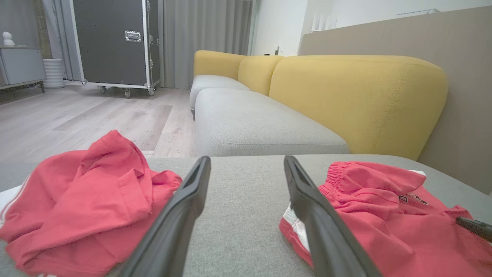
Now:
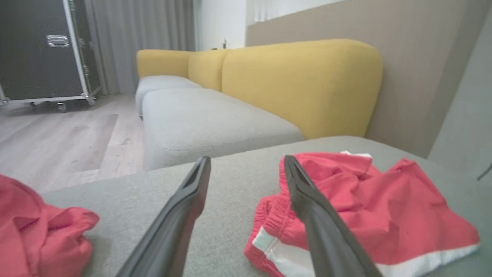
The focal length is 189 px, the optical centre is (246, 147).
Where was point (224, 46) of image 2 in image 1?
[276, 52]
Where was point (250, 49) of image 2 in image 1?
[303, 57]
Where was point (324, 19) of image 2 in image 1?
[387, 33]
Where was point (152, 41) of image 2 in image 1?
[209, 43]
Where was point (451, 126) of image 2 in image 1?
out of view
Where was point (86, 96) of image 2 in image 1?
[148, 86]
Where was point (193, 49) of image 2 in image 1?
[245, 53]
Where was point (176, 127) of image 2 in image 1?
[229, 124]
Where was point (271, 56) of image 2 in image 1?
[326, 67]
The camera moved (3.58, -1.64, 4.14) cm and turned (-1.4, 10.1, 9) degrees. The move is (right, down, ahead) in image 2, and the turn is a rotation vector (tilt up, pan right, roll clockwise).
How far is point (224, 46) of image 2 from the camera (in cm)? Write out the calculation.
Match in image 1: (276, 52)
Lens distortion: small
Corrected for the turn = (276, 52) rotated by (1.4, -10.1, -9) degrees = (227, 46)
Shift in x = 227 - 224 = 3 px, too small to triangulate
Depth: about 214.3 cm
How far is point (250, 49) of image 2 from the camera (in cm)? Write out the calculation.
Match in image 1: (303, 57)
Lens distortion: small
Corrected for the turn = (303, 57) rotated by (1.4, -10.1, -9) degrees = (254, 49)
Shift in x = 254 - 250 = 4 px, too small to triangulate
Depth: about 120.7 cm
